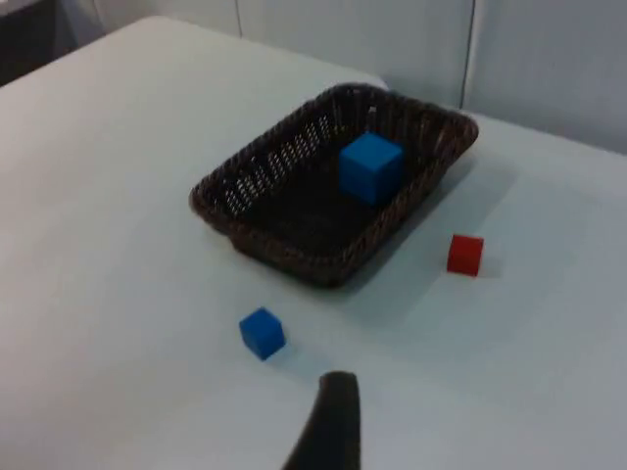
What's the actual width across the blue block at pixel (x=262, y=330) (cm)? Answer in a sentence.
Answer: I'd estimate 3.7cm.
